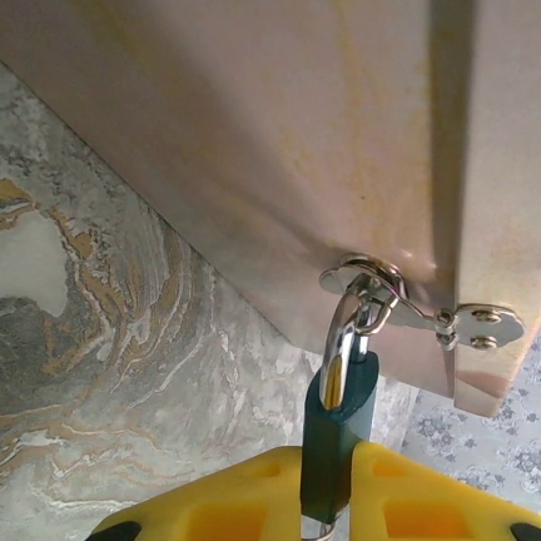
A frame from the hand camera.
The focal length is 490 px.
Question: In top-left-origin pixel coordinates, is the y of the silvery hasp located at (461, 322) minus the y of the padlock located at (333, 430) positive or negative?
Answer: negative

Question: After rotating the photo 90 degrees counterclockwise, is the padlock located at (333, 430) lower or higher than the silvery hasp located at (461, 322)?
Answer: lower

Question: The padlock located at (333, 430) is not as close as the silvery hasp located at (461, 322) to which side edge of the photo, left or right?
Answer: right

